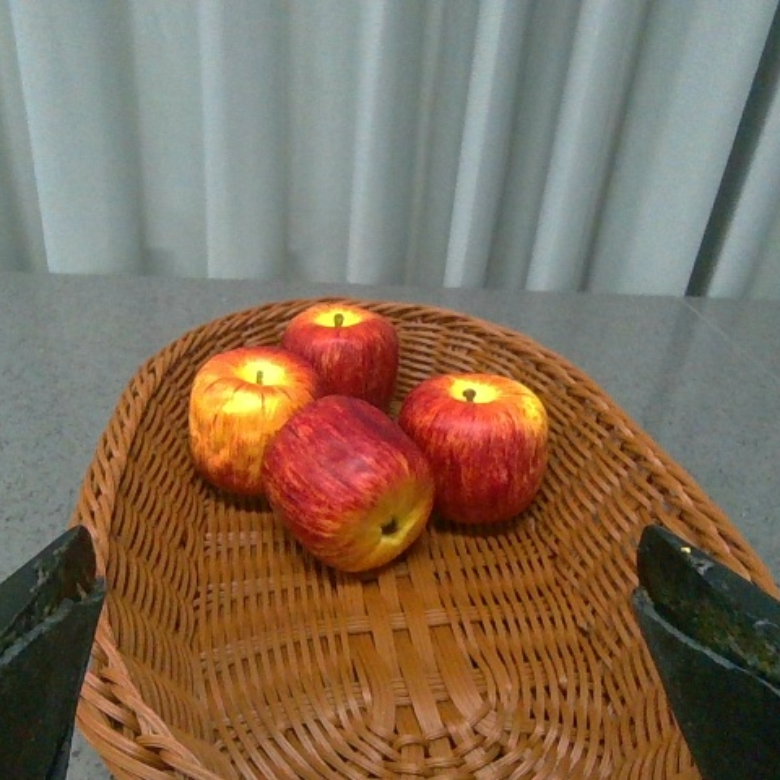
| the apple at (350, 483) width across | 7.4 centimeters |
